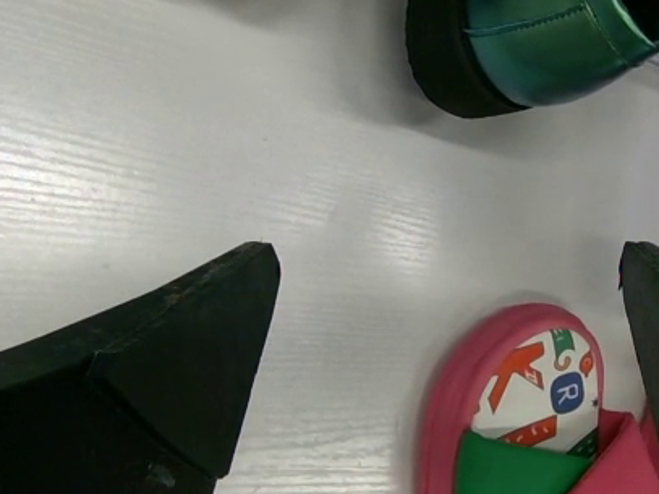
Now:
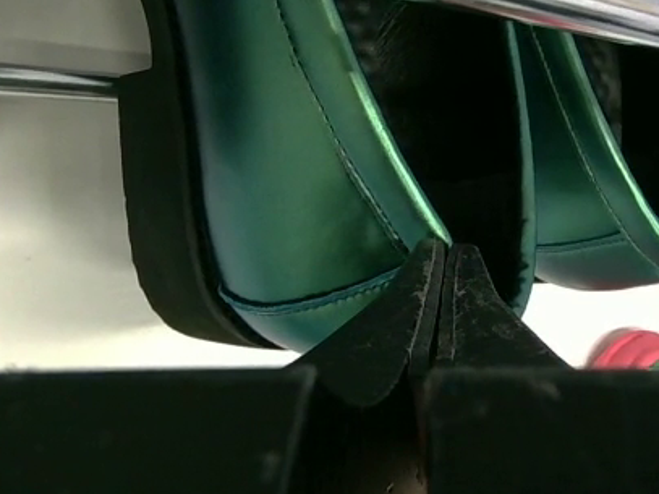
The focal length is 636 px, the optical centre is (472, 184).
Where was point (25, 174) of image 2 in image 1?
[343, 7]
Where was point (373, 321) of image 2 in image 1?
on the gripper
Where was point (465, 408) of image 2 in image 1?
on the gripper
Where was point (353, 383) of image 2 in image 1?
on the gripper
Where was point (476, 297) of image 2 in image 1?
on the gripper
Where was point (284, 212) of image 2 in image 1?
out of view
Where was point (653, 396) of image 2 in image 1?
on the gripper
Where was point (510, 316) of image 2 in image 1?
on the gripper
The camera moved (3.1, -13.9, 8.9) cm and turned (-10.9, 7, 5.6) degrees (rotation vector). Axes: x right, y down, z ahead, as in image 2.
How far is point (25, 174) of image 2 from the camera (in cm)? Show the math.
Match in image 1: (343, 7)
Lens distortion: too large to triangulate
Estimated depth: about 20.6 cm
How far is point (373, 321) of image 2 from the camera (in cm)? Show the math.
Match in image 1: it moves with the camera, so can't triangulate
Estimated depth: about 9.5 cm
